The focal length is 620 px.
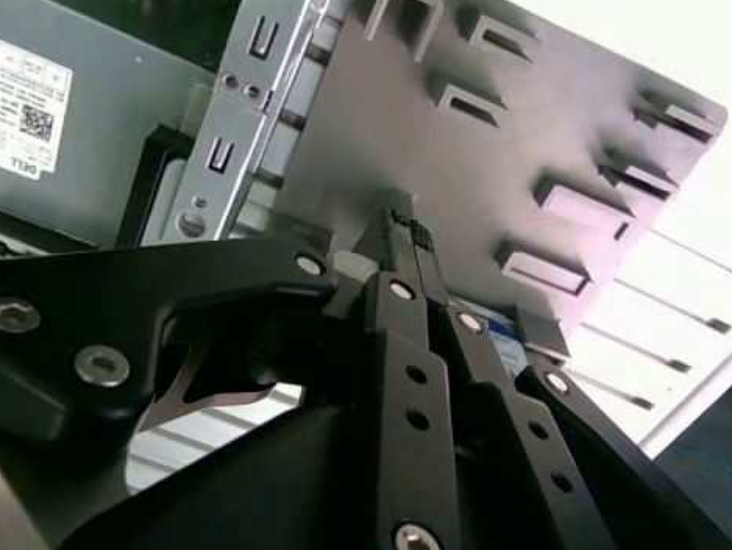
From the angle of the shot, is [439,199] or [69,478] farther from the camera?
[439,199]

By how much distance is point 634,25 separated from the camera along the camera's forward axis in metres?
0.33

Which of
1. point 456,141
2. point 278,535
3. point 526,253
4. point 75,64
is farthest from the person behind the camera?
point 526,253

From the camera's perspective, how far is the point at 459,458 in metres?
0.10

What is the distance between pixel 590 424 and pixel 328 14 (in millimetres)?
279

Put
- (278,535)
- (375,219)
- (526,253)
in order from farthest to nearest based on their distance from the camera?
(526,253) > (375,219) > (278,535)

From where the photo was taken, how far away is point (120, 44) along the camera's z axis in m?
0.19

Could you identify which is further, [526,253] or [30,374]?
[526,253]

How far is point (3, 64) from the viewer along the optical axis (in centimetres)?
18.9

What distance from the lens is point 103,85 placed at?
19.2cm

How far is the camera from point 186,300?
9.2 centimetres

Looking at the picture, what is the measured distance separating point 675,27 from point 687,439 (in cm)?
149.0

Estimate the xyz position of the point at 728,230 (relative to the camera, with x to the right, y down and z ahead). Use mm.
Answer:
(227, -28, 390)

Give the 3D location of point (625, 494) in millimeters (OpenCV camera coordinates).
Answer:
(42, 36, 100)

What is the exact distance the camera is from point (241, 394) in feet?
0.36

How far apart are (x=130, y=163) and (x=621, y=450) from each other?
17.1cm

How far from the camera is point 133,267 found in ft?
0.30

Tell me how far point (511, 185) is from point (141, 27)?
0.23 metres

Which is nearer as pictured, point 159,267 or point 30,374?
point 30,374

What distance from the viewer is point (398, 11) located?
31.1cm

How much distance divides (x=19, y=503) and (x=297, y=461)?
0.03 m

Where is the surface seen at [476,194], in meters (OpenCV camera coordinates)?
(0.066, -0.048, 0.371)

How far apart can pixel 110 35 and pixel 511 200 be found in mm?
251
